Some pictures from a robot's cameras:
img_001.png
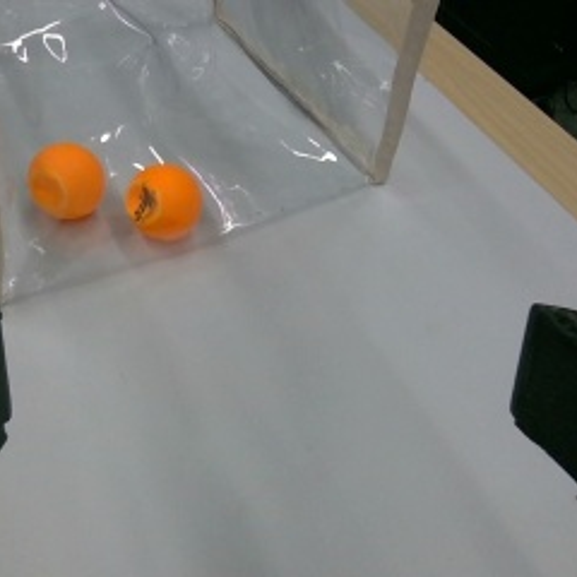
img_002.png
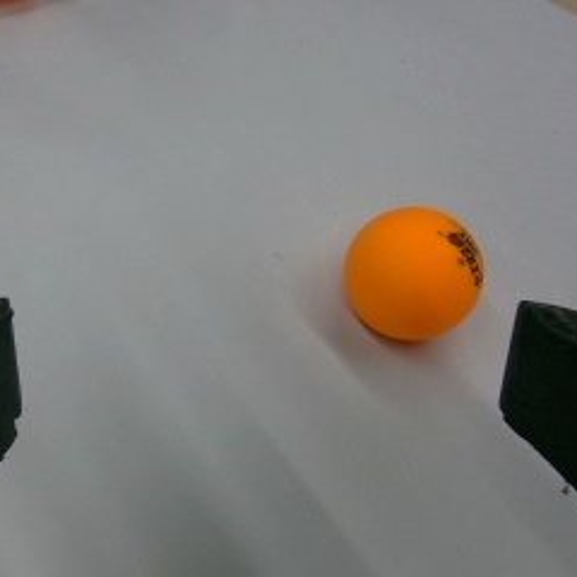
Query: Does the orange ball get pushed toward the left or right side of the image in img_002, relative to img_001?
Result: Right
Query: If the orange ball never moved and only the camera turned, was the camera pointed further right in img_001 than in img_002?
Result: Yes
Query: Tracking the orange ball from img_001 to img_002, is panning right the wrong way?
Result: No
